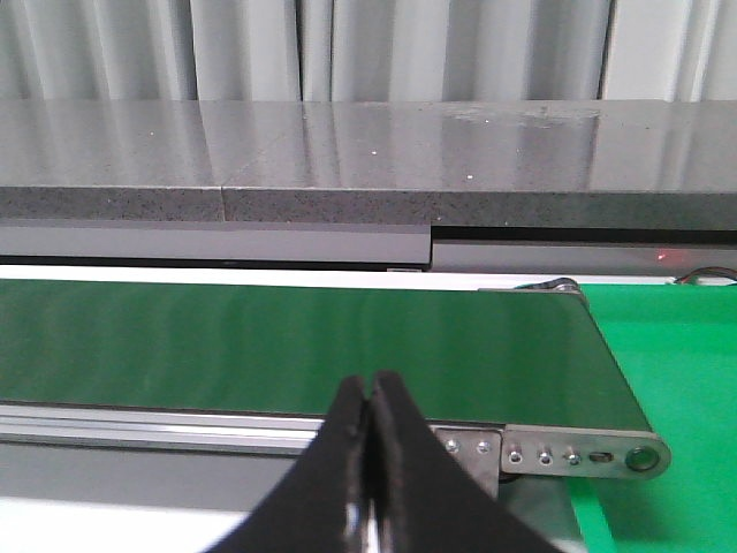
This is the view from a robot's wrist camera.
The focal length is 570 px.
**Determine the left-right offset of the green belt located at <289, 345> from the fingertips.**
left: 5.4 centimetres

**How far forward along the gripper's axis does the green belt located at <289, 345> sit relative to the gripper's fingertips?**
about 22.7 centimetres

